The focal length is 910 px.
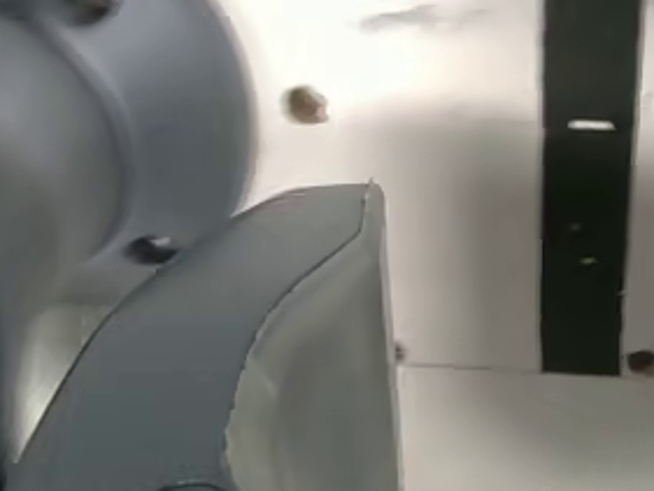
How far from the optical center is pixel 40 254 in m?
0.170

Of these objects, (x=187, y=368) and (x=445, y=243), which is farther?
(x=445, y=243)

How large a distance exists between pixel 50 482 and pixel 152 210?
0.447 feet

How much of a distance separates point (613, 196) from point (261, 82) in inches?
3.23

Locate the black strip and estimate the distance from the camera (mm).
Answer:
[594, 45], 183 mm

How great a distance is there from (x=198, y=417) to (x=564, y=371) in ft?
0.544

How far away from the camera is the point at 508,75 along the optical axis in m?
0.191

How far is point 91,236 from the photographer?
0.193m

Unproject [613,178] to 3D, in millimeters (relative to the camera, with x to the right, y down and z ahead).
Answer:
(63, -15, 197)

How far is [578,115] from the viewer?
0.191m

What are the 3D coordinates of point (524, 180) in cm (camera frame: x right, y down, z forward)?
(4.4, -1.4, 20.2)

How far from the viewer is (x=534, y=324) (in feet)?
0.730

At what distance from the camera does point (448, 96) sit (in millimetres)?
196

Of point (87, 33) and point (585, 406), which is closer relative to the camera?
point (87, 33)

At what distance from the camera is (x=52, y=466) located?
7.7cm

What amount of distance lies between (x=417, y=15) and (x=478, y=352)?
8.8 centimetres

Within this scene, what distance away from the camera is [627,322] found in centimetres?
21.6

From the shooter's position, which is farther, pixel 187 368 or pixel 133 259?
pixel 133 259
